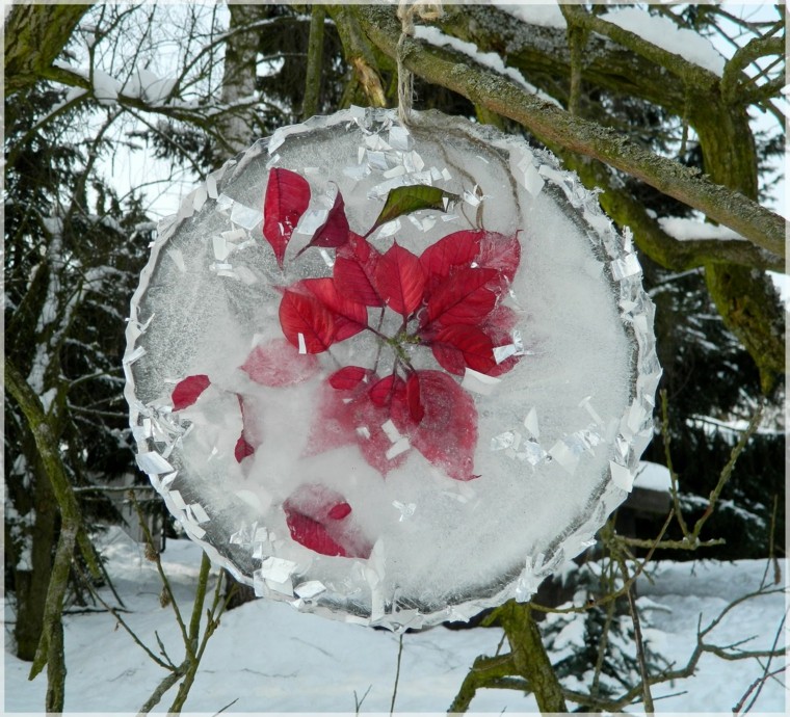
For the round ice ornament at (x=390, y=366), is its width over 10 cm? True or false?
True

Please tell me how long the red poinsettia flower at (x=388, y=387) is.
18.5 cm

